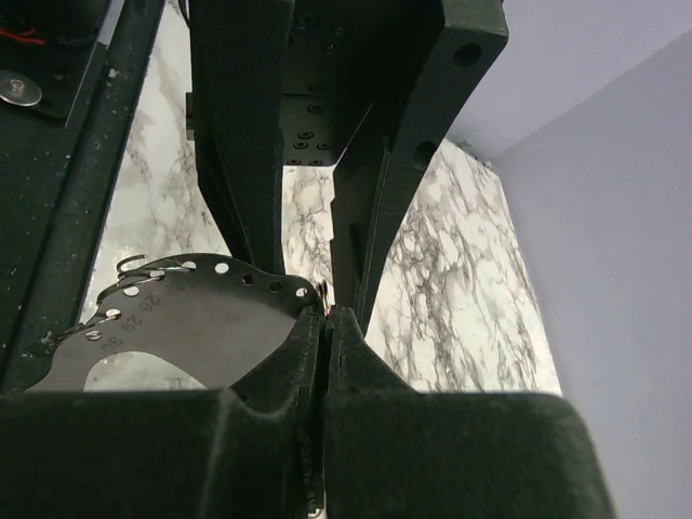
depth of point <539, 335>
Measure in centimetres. It's 72.8 cm away.
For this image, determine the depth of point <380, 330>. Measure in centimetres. 46.9 cm.
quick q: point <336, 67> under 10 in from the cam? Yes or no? yes
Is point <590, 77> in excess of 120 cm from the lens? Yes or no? no
